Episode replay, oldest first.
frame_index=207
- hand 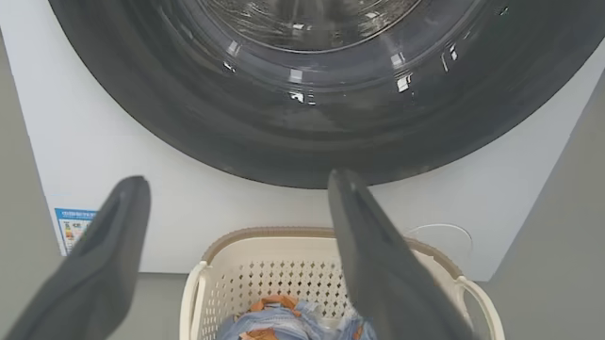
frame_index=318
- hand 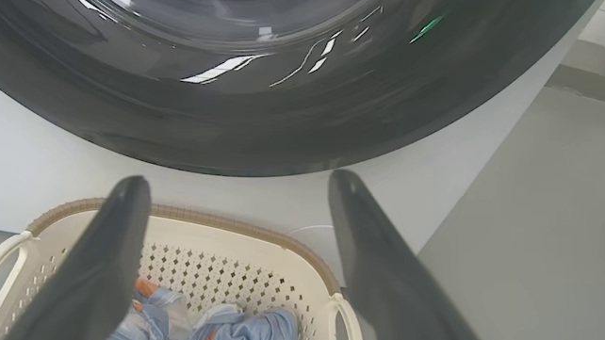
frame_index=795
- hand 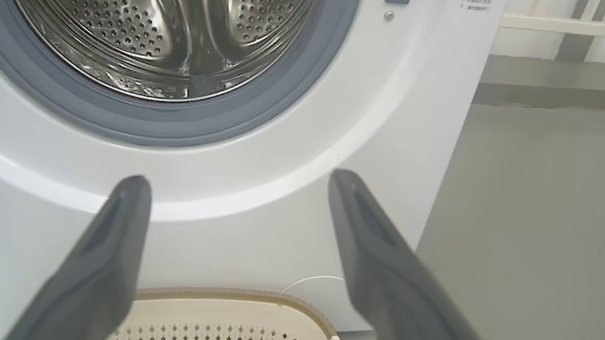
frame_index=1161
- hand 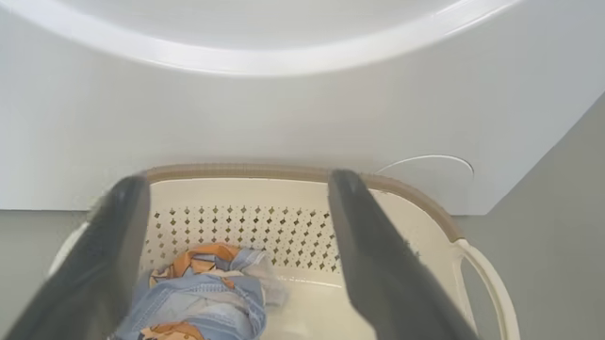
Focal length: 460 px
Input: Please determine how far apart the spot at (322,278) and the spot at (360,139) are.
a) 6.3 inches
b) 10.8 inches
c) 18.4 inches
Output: a
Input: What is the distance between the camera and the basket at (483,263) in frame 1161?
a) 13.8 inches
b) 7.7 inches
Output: a
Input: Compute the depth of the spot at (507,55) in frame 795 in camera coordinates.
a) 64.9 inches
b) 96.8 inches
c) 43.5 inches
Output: a
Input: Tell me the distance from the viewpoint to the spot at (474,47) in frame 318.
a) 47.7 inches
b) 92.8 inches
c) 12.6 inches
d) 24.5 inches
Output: c
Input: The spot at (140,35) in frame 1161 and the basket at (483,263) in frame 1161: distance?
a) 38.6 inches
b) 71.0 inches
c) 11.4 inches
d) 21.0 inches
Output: c
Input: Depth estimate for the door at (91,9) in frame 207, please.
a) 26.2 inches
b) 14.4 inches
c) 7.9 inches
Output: b
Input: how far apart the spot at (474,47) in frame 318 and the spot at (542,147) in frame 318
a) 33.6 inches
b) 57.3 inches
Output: a
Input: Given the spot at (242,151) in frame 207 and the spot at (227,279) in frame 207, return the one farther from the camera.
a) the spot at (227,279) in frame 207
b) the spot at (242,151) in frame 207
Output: a
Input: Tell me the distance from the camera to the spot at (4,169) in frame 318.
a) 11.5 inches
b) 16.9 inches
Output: b
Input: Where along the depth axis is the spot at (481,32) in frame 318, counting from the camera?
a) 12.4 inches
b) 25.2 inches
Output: a
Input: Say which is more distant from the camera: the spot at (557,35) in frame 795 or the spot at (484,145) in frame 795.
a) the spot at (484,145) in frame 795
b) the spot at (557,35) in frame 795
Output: b
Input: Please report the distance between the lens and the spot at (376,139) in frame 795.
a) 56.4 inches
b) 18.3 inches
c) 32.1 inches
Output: b
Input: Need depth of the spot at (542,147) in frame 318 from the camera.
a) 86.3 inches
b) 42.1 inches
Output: b
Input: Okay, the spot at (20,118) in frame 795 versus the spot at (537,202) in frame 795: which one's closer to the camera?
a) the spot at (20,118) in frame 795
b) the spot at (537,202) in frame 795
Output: a
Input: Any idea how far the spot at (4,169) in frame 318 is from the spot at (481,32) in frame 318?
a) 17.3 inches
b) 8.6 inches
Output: a
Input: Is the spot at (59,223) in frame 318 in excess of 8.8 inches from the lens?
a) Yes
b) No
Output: a
